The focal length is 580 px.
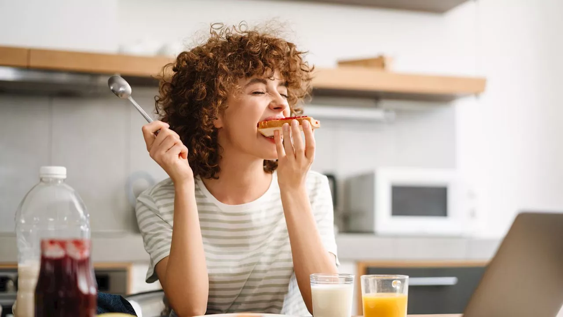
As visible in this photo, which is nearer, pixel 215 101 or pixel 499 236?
pixel 215 101

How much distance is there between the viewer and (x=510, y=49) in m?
4.14

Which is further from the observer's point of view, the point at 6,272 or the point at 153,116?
the point at 153,116

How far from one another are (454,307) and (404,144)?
121 centimetres

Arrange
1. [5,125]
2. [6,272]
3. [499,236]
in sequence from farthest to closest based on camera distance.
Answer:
[499,236] > [5,125] > [6,272]

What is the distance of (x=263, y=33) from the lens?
5.78 ft

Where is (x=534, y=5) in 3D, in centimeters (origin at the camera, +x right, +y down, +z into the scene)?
(184, -111, 419)

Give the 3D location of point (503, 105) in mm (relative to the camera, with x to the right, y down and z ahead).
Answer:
(1578, -373, 4082)

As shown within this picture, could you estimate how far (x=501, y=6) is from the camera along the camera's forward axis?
4.14 metres

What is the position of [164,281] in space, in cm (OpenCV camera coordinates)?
(-29, 30, 141)

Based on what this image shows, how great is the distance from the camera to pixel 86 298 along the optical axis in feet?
2.21

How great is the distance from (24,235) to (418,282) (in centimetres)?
237

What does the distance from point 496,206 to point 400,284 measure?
131 inches

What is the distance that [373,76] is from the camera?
3.42 meters

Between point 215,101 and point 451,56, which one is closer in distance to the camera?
point 215,101

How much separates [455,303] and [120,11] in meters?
2.62

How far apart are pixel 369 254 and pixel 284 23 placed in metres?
1.67

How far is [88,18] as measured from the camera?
321 centimetres

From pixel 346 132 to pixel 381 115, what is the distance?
259mm

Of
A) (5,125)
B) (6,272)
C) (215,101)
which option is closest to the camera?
(215,101)

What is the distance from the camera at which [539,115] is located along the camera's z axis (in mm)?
4117

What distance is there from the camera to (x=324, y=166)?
375cm

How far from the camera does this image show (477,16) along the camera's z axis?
4117mm
